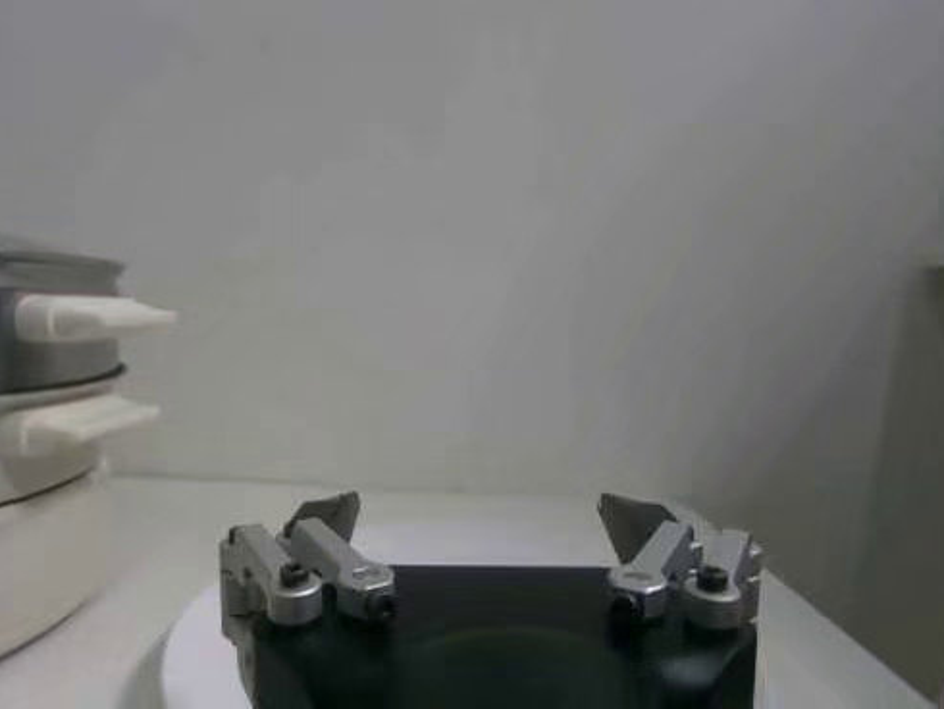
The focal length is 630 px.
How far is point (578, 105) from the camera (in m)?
0.66
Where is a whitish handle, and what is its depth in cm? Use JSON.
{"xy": [56, 318], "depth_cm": 32.2}
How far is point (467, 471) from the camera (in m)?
0.70
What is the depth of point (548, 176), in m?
0.67
